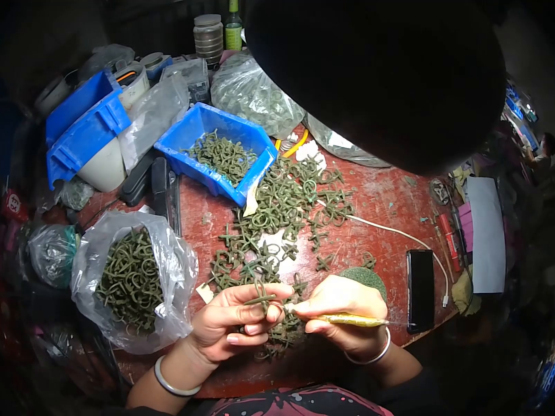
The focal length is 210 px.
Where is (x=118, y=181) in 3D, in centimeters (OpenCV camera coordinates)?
(-31.5, -5.7, 33.7)

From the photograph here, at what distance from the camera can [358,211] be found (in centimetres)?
38.2

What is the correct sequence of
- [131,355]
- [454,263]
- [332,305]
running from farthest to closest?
[454,263], [131,355], [332,305]

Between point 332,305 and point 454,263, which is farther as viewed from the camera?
point 454,263

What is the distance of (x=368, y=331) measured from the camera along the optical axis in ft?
0.573

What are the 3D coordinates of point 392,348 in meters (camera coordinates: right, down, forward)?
(0.157, 0.188, 0.210)

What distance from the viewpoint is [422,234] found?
383mm

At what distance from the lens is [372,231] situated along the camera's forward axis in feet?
1.215

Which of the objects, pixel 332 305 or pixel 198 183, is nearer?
pixel 332 305

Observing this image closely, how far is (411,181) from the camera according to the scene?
1.412 feet

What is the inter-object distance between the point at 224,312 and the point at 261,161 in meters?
0.244

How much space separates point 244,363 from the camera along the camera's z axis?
0.261 meters

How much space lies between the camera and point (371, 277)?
312 mm

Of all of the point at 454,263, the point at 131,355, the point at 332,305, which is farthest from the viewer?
the point at 454,263

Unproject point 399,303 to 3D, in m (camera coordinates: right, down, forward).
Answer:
(0.227, 0.174, 0.320)

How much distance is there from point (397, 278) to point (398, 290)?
24 millimetres

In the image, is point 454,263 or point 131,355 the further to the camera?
point 454,263

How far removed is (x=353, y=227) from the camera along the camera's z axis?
36.9cm

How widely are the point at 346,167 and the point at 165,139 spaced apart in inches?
13.61

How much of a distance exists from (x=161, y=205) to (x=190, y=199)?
0.211 feet

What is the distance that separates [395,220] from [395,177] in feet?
0.354

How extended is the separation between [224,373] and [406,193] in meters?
0.500

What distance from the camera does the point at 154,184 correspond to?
0.298 meters
